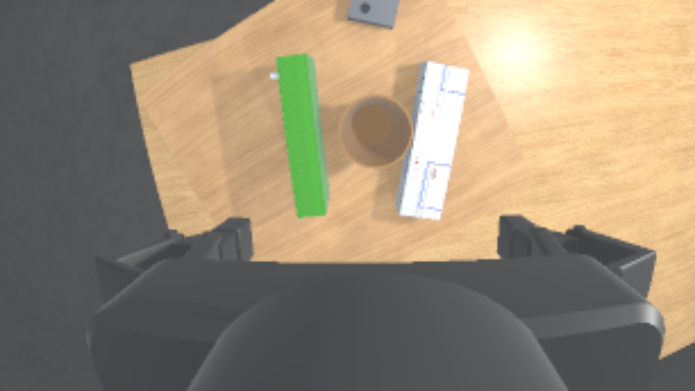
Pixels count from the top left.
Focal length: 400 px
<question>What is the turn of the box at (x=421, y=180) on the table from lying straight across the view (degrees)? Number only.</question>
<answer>81</answer>
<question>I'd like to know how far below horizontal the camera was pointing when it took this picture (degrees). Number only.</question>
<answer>74</answer>
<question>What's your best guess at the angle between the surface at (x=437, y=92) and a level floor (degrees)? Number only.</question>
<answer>1</answer>
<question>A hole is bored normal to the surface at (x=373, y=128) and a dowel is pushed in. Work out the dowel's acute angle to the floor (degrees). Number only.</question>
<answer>89</answer>
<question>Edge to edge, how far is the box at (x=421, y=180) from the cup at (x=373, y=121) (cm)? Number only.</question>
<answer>1.3</answer>
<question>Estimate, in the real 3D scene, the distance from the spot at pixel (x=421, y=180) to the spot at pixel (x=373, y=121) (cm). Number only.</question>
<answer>10.4</answer>
